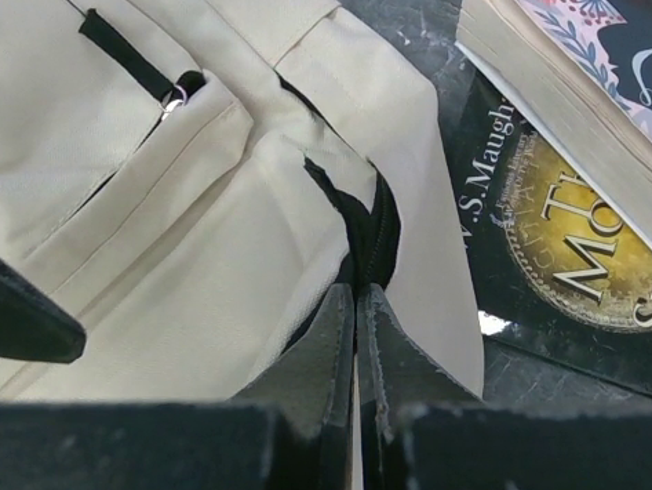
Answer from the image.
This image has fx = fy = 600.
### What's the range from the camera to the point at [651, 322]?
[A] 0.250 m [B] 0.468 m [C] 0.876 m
A

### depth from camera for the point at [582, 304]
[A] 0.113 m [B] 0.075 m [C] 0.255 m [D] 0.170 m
C

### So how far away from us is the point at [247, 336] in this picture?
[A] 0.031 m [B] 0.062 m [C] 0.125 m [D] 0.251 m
D

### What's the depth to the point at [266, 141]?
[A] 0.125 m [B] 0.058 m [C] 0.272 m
C

